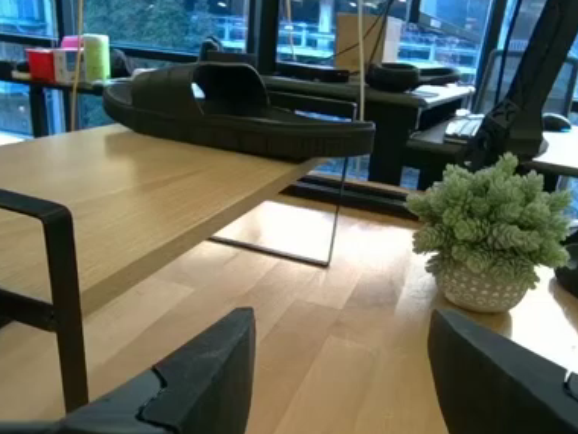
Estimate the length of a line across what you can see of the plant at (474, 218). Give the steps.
True size ~ 13.6 cm
Edges: (418, 215), (568, 223)
Size in pixels = sqrt((568 - 418)**2 + (223 - 215)**2) = 150 px
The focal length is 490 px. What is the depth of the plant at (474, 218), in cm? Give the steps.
Depth = focal length * true size / size in pixels = 490 * 13.6 / 150 = 44.4 cm
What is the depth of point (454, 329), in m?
0.092
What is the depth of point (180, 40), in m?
3.224
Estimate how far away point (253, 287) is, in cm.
49.4
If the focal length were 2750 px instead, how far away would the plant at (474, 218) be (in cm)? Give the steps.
Depth = focal length * true size / size in pixels = 2750 * 13.6 / 150 = 249.3 cm
